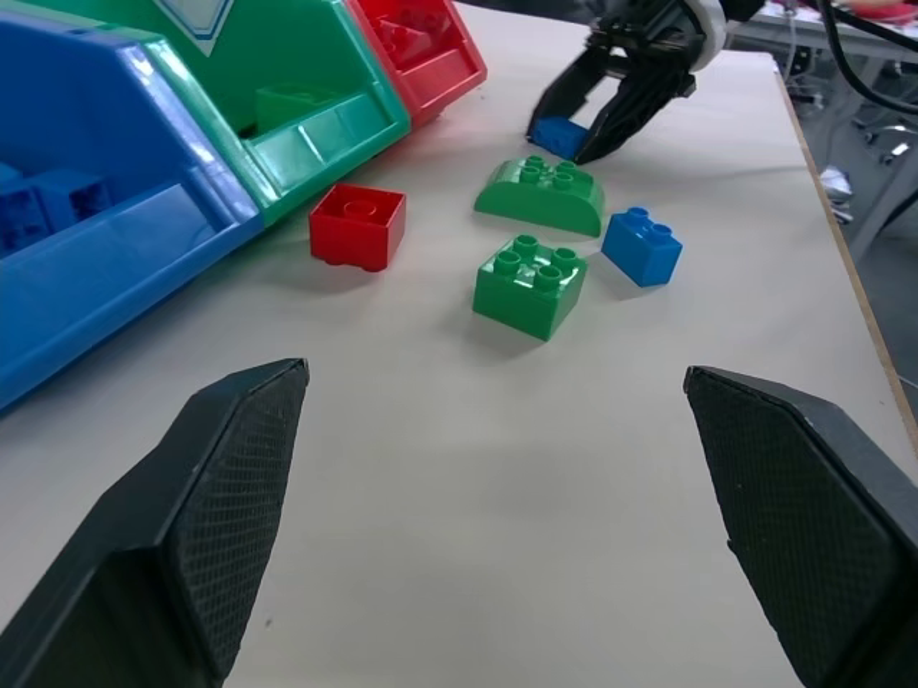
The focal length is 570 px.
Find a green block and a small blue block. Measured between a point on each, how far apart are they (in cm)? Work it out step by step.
Green block: at (527, 287), depth ≈ 20.3 cm
Small blue block: at (646, 250), depth ≈ 23.8 cm
Difference across the image ≈ 5.8 cm
Depth difference = 23.8 − 20.3 = 3.5 cm
Straight-line distance = √(difference across the image² + depth difference²) = √(5.8² + 3.5²) = 6.8 cm
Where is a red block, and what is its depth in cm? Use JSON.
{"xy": [359, 221], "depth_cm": 22.7}
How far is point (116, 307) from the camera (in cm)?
15.1
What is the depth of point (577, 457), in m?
0.169
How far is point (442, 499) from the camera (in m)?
0.152
